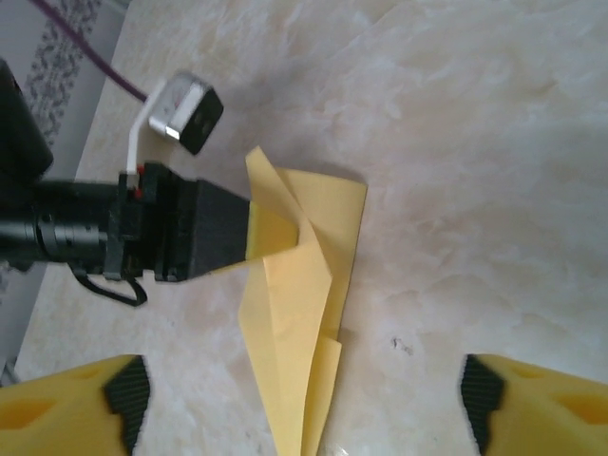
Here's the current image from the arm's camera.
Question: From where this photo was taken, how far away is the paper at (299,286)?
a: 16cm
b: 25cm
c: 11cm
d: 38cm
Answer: b

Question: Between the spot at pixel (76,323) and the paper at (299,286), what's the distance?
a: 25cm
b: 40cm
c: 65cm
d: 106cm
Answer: b

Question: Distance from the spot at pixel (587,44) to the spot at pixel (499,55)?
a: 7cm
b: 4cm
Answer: b

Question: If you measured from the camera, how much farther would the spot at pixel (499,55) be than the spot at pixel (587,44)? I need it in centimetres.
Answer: 3cm

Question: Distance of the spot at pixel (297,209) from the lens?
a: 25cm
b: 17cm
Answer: a

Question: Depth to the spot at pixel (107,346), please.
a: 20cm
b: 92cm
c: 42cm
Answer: c

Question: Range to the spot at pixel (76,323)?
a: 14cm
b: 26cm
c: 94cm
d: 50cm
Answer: d

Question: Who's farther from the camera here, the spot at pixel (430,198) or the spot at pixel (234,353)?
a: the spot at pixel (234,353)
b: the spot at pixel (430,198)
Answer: a

